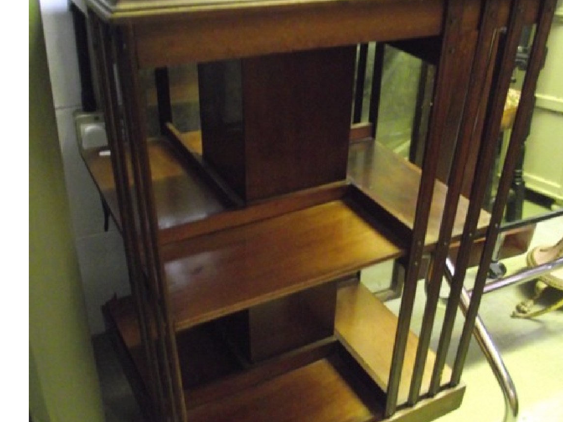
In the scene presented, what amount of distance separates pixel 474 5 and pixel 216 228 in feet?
1.61

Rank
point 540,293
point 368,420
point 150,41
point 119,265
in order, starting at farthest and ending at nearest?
point 540,293, point 119,265, point 368,420, point 150,41

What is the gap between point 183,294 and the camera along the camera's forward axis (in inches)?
32.2

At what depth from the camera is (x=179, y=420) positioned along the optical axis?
2.76 feet

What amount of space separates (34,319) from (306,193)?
47cm

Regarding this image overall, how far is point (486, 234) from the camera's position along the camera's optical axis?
0.99 m

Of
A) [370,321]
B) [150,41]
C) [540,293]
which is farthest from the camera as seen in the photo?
[540,293]

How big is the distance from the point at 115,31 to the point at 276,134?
409 millimetres

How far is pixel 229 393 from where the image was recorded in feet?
3.62

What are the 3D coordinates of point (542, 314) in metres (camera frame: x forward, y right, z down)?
(1.73, 0.76, 0.30)

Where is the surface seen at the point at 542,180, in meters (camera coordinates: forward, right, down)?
(2.16, 0.95, -0.11)

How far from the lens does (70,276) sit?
93 cm

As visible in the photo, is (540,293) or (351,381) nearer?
(351,381)

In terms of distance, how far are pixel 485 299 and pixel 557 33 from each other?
0.93 meters

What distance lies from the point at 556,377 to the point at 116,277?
1.15 metres

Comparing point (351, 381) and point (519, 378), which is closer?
point (351, 381)

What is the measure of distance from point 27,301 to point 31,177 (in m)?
0.37

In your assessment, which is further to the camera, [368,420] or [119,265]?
[119,265]

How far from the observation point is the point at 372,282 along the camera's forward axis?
1776 mm

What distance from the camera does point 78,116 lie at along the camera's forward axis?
1.23 m

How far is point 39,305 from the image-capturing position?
2.99 feet

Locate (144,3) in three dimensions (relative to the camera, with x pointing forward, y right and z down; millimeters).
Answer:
(544, -120, -183)

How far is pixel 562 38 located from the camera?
199 cm
